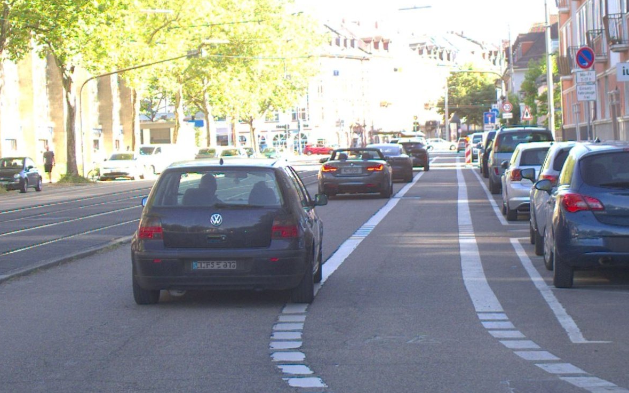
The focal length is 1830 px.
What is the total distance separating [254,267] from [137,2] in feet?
195

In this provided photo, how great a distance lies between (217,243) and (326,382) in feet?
15.6

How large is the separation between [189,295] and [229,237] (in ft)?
2.35

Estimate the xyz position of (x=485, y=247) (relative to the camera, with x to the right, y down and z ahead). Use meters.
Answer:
(2.35, 0.69, 25.13)

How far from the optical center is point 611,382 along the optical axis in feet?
37.8

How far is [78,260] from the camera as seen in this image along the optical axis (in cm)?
2315

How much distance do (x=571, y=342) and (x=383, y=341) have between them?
1405 millimetres

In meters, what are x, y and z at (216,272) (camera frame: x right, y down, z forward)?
(-0.87, 0.67, 16.17)

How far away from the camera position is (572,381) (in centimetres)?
1163

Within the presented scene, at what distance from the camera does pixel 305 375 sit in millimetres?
11922

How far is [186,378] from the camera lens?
1175cm

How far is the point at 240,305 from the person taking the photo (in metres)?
16.9

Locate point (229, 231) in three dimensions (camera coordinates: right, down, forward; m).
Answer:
(-0.75, 0.30, 16.17)

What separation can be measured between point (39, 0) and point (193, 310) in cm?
6140

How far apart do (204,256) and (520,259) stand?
7650mm

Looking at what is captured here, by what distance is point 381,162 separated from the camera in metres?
46.0

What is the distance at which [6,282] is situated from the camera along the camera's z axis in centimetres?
1946

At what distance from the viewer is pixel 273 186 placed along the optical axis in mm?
16438
